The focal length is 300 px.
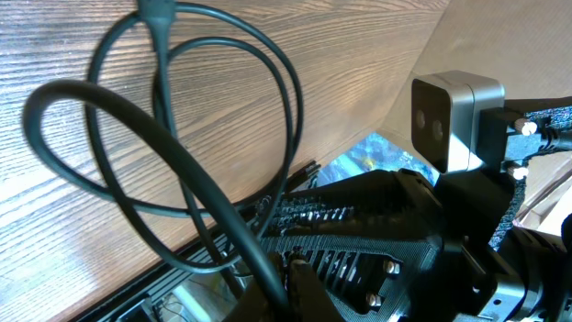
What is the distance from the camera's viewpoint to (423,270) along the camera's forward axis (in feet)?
0.422

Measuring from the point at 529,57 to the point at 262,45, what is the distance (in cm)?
68.5

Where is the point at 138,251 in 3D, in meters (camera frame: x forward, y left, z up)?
(0.328, 0.162, -0.100)

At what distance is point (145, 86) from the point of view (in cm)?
21.5

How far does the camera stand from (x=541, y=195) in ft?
2.382

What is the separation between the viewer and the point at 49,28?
152 mm

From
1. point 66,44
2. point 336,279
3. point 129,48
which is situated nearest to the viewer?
point 336,279

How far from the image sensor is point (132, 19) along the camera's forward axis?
181mm

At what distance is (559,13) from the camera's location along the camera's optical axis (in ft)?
1.965

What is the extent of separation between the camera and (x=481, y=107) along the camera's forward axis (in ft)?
0.399

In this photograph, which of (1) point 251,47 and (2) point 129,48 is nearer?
(2) point 129,48

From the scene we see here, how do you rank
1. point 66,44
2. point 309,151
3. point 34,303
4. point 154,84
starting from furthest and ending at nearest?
point 309,151 → point 34,303 → point 154,84 → point 66,44

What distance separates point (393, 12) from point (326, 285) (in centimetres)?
47.8

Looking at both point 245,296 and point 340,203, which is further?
point 340,203

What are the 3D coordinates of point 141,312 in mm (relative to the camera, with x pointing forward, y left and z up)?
(351, 170, -179)

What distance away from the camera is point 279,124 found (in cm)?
40.5

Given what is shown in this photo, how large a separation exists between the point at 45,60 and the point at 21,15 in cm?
2.3

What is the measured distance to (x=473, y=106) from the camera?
0.398ft

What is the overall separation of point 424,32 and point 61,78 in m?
0.738

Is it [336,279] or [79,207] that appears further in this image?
[79,207]

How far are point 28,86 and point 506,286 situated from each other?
0.246 metres

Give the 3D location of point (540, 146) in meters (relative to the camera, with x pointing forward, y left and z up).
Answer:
(0.119, -0.103, 0.006)

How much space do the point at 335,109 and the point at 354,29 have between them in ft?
0.506
